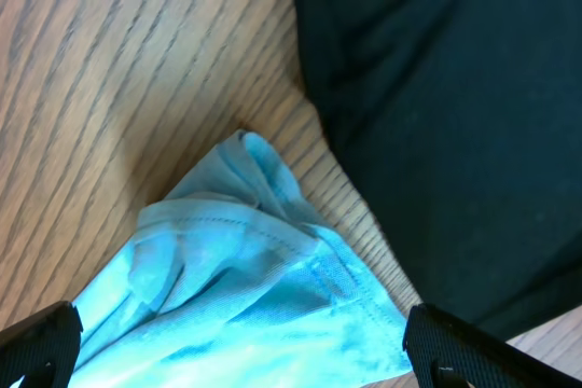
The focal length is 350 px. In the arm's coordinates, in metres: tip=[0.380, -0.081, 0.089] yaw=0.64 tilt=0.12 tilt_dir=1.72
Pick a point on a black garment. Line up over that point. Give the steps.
Black garment: pixel (447, 81)
Spot straight below the gripper: (234, 221)
Error right in the image ≈ 0.103 m
Error up in the image ≈ 0.062 m
Image right, in the arm's axes = (cos(yaw), sin(yaw)) = (cos(0.64), sin(0.64)) = (0.802, 0.597)
Image up, in the arm's axes = (-sin(yaw), cos(yaw)) = (-0.597, 0.802)
Move = error right × image right + error up × image up = 0.103 × (0.802, 0.597) + 0.062 × (-0.597, 0.802) = (0.046, 0.111) m
Goal = tip + move = (0.380, -0.081) + (0.046, 0.111) = (0.426, 0.030) m
Distance to move = √(0.046² + 0.111²) = 0.120 m
Lined up already (within 0.02 m)? 0.120 ≥ 0.02, so no
